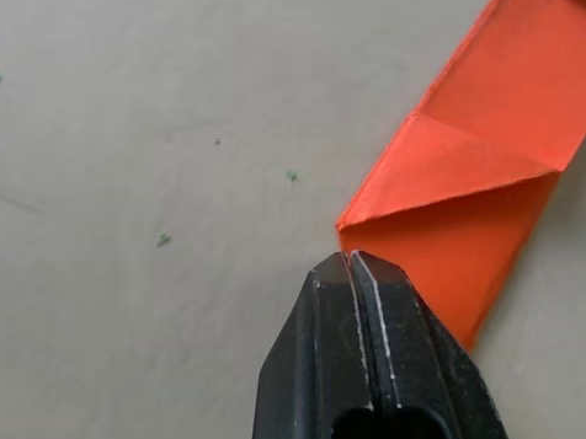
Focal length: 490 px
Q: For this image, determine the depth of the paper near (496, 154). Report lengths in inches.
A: 4.2
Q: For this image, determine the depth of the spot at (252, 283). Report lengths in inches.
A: 4.0
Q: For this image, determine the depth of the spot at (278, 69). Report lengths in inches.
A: 4.9
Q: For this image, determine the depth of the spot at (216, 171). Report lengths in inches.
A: 4.4
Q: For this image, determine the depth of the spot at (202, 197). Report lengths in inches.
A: 4.3
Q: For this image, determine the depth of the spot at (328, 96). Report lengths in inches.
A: 4.7
